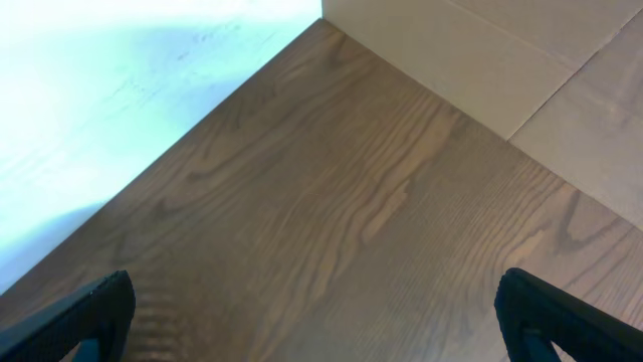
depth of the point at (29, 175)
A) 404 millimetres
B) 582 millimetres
A

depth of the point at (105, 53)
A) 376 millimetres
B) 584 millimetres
A

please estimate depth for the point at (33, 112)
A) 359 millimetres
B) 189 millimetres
A

